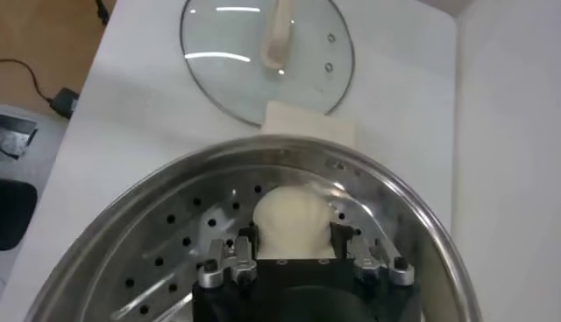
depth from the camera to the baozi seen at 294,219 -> ~22.6 cm
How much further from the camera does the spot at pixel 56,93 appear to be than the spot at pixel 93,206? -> ~56.1 cm
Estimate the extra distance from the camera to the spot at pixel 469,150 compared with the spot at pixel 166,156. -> ~12.8 cm
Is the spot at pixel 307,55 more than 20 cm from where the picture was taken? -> Yes
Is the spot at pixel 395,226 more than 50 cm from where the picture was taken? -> No
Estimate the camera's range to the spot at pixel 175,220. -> ~24.7 cm
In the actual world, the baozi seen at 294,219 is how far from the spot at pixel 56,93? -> ~104.6 cm
